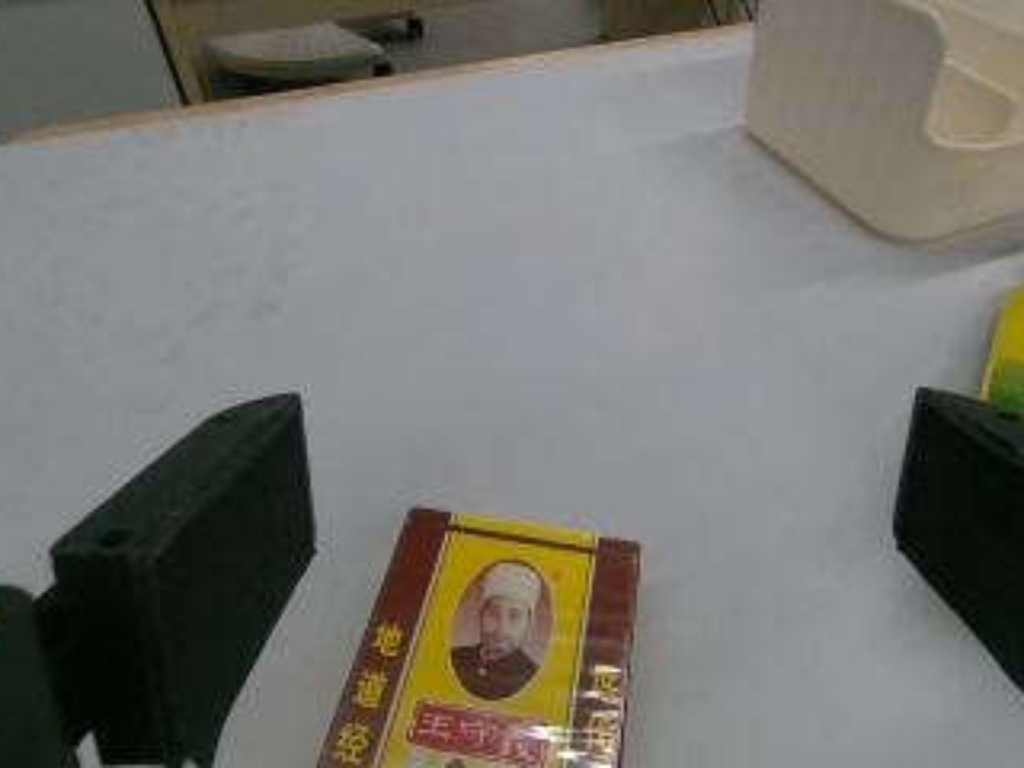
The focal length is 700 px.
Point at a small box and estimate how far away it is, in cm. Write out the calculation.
Pixel: (488, 686)
Endpoints: (362, 636), (630, 662)
Span in the image = √((630 - 362)² + (662 - 636)²) = 269 px
True span ≈ 5.8 cm
Depth = focal length · true span / span in the image = 700 · 5.8 / 269 = 15.1 cm
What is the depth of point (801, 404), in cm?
23.4
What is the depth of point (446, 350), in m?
0.251
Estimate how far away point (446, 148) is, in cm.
35.4
